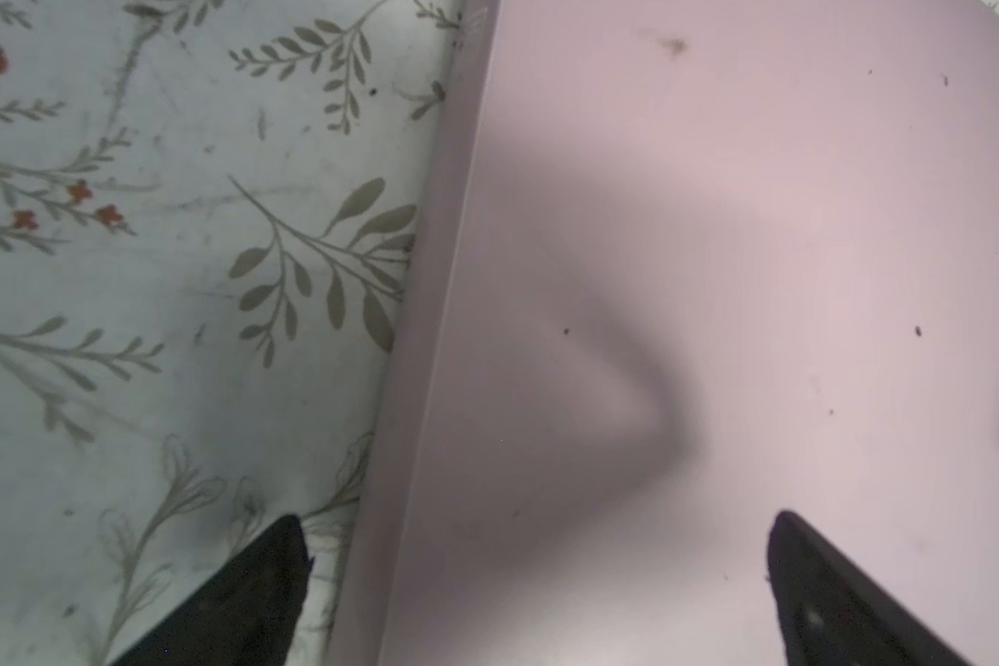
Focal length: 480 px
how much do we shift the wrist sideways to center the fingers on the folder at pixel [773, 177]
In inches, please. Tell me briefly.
2.5 inches right, roughly.
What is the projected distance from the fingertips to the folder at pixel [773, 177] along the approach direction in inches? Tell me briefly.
2.3 inches in the pointing direction.
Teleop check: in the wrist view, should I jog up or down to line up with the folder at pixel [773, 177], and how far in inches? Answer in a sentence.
Nudge it 2.1 inches up.
